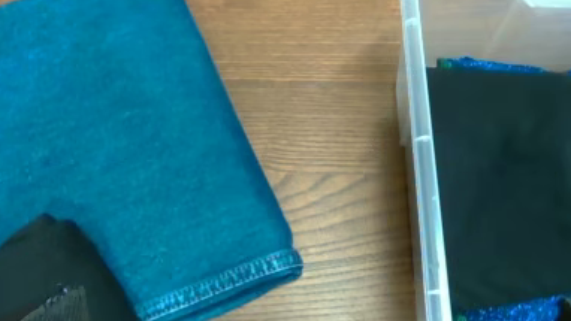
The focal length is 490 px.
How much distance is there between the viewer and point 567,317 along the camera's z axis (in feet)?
0.289

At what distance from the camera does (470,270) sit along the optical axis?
293 mm

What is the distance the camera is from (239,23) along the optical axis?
46.6 centimetres

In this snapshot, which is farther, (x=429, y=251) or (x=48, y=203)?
(x=48, y=203)

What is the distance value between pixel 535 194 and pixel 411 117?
0.365 feet

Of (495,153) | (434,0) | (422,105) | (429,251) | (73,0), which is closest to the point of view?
(429,251)

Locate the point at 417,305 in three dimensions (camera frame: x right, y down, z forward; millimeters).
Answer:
(96, 105, 349)

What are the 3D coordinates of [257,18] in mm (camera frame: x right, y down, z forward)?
(-26, -137, 467)

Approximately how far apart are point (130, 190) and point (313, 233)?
0.136 metres

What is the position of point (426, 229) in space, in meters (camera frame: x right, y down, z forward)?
(0.070, 0.034, 0.237)

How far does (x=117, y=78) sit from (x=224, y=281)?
0.173 meters

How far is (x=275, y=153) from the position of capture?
40.6cm

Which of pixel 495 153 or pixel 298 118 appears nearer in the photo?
pixel 495 153

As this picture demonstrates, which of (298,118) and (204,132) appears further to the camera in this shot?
(298,118)

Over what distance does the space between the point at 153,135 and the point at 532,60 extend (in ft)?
1.027

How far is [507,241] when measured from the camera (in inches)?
11.78

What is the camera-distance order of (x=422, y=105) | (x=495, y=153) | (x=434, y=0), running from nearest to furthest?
(x=422, y=105) → (x=495, y=153) → (x=434, y=0)

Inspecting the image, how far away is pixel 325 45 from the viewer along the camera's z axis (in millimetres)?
451

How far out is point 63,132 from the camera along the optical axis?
36.0 cm

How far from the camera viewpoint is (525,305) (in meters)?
0.309

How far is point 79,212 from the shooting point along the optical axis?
334 mm

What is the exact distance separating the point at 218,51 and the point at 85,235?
0.690 feet

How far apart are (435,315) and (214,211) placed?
0.547 feet
